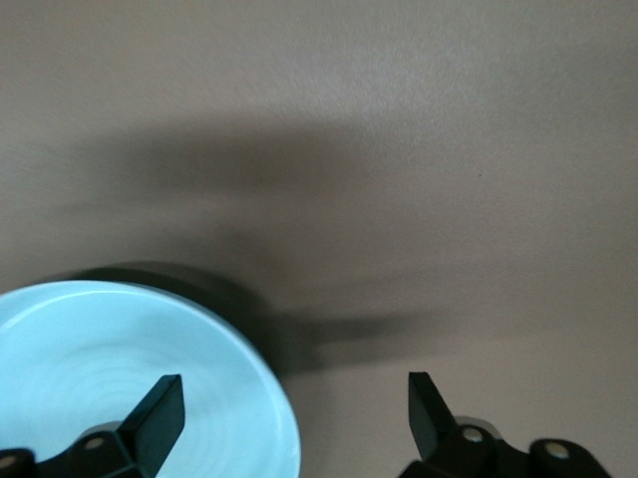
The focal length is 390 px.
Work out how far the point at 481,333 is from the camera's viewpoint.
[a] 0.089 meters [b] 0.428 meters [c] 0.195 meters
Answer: c
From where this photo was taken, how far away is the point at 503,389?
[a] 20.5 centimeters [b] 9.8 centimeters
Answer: a
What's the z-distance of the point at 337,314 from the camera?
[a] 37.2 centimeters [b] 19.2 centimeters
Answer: b
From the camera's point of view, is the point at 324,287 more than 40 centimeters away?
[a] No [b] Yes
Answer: a
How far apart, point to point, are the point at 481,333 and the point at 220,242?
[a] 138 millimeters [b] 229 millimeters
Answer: a
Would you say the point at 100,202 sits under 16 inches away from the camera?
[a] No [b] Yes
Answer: b
